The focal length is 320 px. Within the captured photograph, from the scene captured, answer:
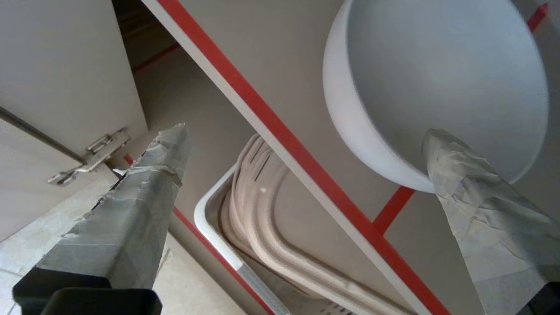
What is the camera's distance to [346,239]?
0.920 ft

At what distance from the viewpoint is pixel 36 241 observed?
0.539m

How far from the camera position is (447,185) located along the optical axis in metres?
0.110

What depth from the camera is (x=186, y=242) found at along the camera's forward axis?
0.525 m

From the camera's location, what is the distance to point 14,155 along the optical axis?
0.936 feet

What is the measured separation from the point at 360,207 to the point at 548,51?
0.231m

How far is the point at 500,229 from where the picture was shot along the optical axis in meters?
0.085

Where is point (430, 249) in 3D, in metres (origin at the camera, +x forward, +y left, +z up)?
(0.196, -0.093, -0.057)

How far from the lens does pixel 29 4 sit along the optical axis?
17.2 centimetres

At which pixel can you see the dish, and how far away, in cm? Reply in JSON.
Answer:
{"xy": [437, 73], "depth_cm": 18.0}

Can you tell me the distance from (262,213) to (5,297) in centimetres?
52.6

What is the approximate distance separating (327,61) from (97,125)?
0.334 m

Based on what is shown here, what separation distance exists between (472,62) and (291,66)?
0.100 m

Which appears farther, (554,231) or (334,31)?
(334,31)

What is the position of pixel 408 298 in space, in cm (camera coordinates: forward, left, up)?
(19.7, -8.0, -8.8)

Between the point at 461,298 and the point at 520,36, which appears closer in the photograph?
the point at 520,36

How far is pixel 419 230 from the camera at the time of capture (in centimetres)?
19.6
